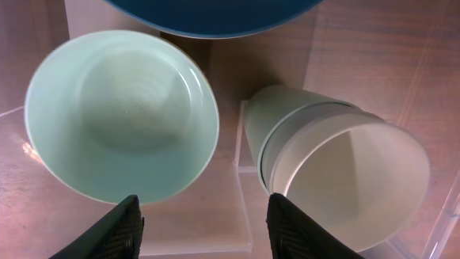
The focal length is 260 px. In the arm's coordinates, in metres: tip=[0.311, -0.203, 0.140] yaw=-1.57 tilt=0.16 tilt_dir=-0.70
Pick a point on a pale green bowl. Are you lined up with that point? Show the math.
Pale green bowl: at (123, 115)
Going straight down, the gripper lands at: (190, 102)
Gap right in the picture ≈ -0.061 m
Gap up in the picture ≈ -0.014 m
Picture right, in the arm's axes = (cos(yaw), sin(yaw)) = (cos(-1.57), sin(-1.57)) = (0.001, -1.000)
Picture up, in the arm's axes = (-sin(yaw), cos(yaw)) = (1.000, 0.001)
Move = gap right × picture right + gap up × picture up = -0.061 × (0.001, -1.000) + (-0.014) × (1.000, 0.001) = (-0.014, 0.061) m
Target = tip + move = (0.311, -0.203) + (-0.014, 0.061) = (0.297, -0.142) m
Length of the move = √((-0.014)² + 0.061²) = 0.063 m
Lined up (within 0.02 m)? 0.063 ≥ 0.02, so no
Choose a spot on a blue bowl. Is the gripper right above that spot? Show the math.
Blue bowl: at (203, 5)
Going straight down, the gripper lands at: (190, 102)
Gap right in the picture ≈ 0.008 m
Gap up in the picture ≈ 0.077 m
Picture right, in the arm's axes = (cos(yaw), sin(yaw)) = (cos(-1.57), sin(-1.57)) = (0.001, -1.000)
Picture up, in the arm's axes = (-sin(yaw), cos(yaw)) = (1.000, 0.001)
Move = gap right × picture right + gap up × picture up = 0.008 × (0.001, -1.000) + 0.077 × (1.000, 0.001) = (0.077, -0.008) m
Target = tip + move = (0.311, -0.203) + (0.077, -0.008) = (0.388, -0.211) m
Length of the move = √(0.077² + (-0.008)²) = 0.077 m
Lined up (within 0.02 m)? 0.077 ≥ 0.02, so no
